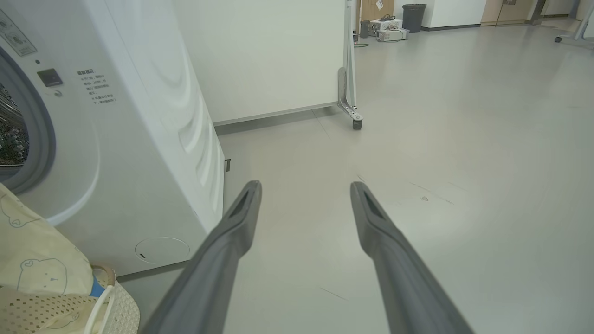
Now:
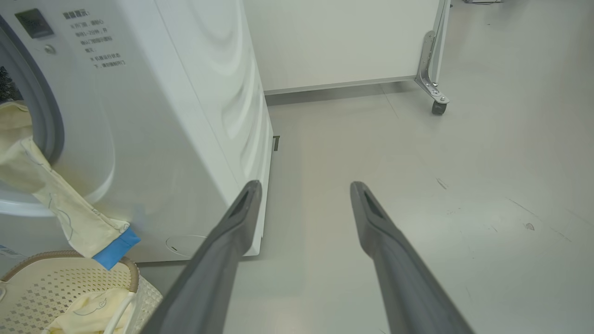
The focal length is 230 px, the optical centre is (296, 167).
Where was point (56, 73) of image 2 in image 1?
[58, 109]
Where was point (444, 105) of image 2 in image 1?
[360, 121]
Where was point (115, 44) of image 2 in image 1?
[110, 88]
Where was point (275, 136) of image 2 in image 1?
[227, 159]
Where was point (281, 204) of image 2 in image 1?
hidden
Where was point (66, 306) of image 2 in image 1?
[37, 326]
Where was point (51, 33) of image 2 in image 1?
[61, 83]
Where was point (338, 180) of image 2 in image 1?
[283, 187]
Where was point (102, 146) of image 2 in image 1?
[86, 163]
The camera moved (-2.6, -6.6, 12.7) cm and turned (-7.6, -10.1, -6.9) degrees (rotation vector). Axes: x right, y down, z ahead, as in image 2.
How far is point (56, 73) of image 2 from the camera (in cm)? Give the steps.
Match in image 1: (58, 109)
Lens distortion: too large to triangulate
Depth by eye: about 20.6 cm
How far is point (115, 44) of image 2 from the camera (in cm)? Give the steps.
Match in image 1: (110, 88)
Lens distortion: too large to triangulate
Depth by eye: about 17.6 cm
